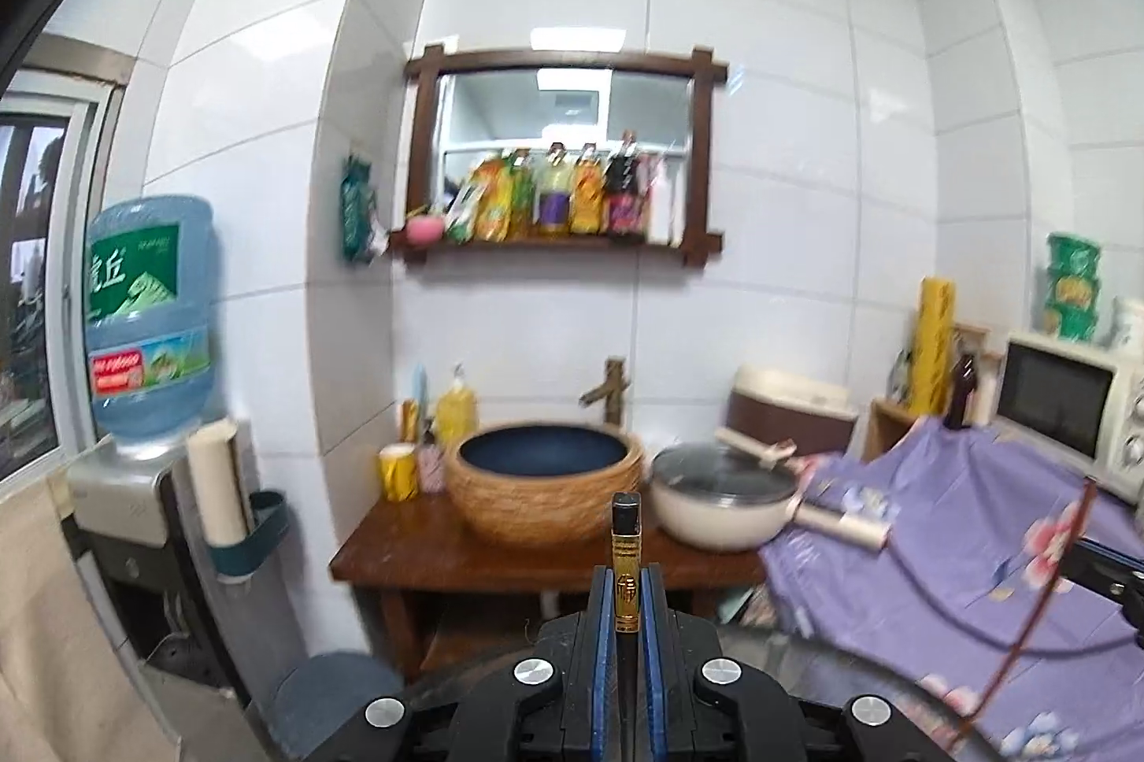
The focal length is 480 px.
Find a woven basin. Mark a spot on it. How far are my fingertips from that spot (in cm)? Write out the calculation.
Where the fingertips would meet: at (628, 579), depth ≈ 13.1 cm
Woven basin: at (527, 483), depth ≈ 76.8 cm
Forward = object depth - fingertip depth = 76.8 - 13.1 = 63.7 cm
Right of the fingertips ≈ -16.4 cm
Down from the fingertips ≈ 1.4 cm
Straight-line distance = √(forward² + right² + down²) = √(63.7² + (-16.4)² + 1.4²) = 65.8 cm
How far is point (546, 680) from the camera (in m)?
0.077
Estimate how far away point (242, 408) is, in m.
0.682
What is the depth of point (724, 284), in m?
1.123
